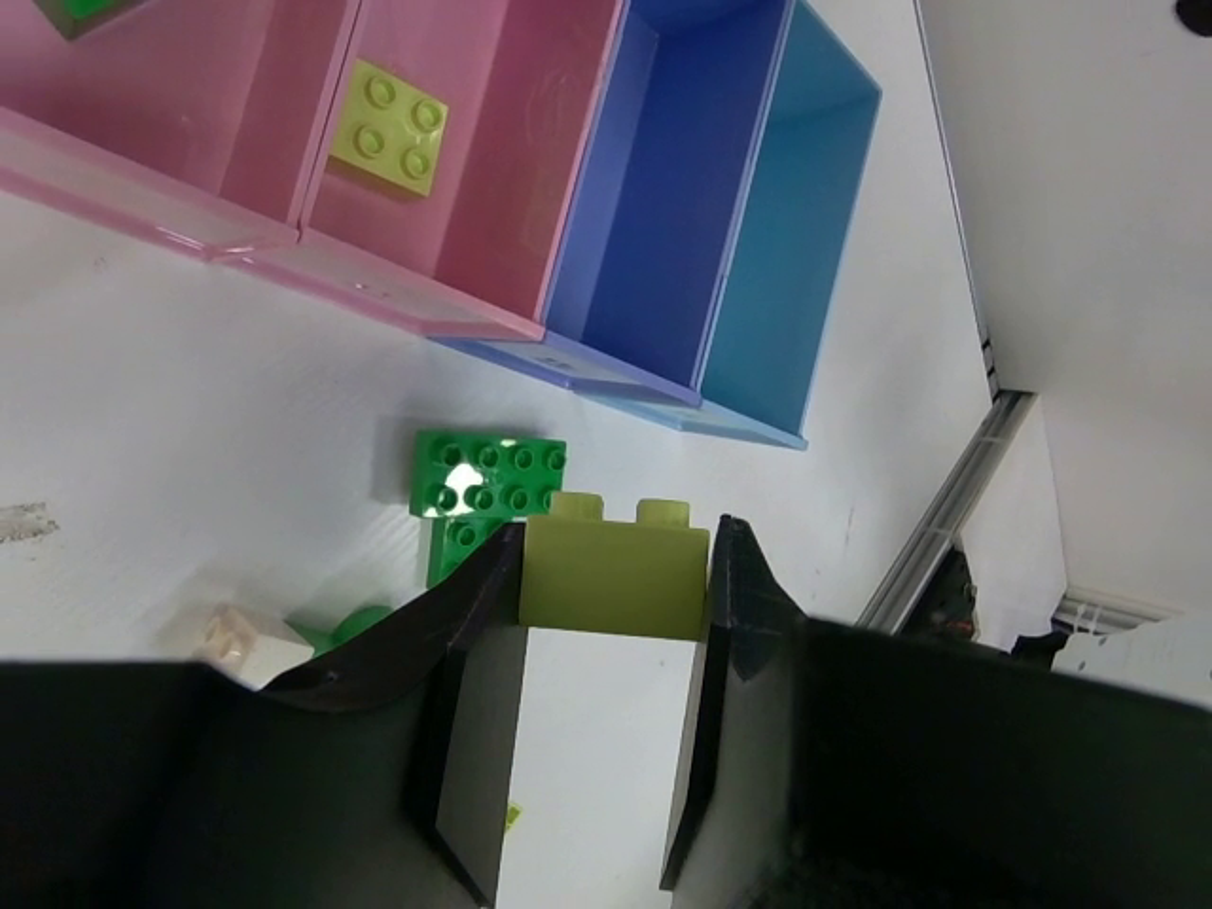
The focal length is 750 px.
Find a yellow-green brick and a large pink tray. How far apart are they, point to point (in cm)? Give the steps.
Yellow-green brick: pixel (612, 584), depth ~ 12.8 cm
Large pink tray: pixel (171, 114), depth ~ 21.2 cm
Gap across the image ~ 17.5 cm
Depth gap = 21.2 - 12.8 = 8.4 cm
Total distance = sqrt(gap across the image**2 + depth gap**2) = sqrt(17.5**2 + 8.4**2) = 19.4 cm
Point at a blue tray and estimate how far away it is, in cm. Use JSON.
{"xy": [663, 190], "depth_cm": 30.8}
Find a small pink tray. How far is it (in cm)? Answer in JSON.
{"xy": [502, 171], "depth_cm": 25.5}
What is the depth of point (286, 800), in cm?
4.6
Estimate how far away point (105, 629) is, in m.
0.22
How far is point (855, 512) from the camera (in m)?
0.51
